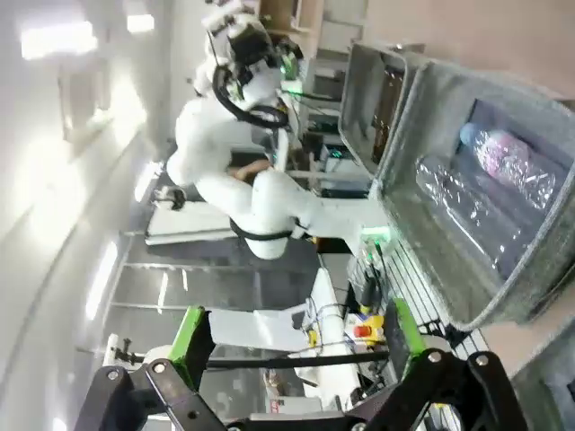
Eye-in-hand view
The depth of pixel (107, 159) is 299 cm.
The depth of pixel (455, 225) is 41 cm.
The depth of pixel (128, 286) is 302 cm.
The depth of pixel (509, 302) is 23 cm.
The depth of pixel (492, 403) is 7 cm.
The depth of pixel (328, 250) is 240 cm.
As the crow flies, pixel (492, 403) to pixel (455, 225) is 39 cm.
